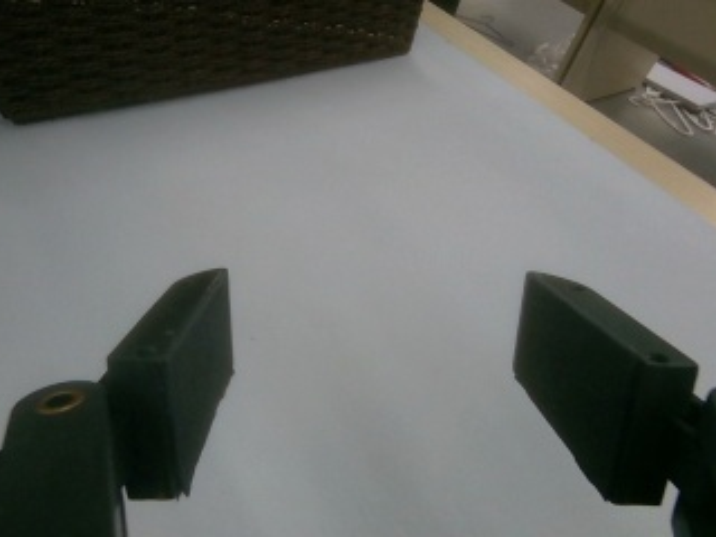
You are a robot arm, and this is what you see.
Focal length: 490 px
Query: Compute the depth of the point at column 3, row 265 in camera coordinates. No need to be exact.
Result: 26 centimeters.
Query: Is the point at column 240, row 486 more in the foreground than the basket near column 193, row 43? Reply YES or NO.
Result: YES.
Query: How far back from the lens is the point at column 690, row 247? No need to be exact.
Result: 37 centimeters.
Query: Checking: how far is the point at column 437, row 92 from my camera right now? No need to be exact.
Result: 46 centimeters.
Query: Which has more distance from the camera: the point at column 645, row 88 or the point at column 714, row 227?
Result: The point at column 645, row 88.
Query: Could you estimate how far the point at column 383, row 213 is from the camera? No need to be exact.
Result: 34 centimeters.
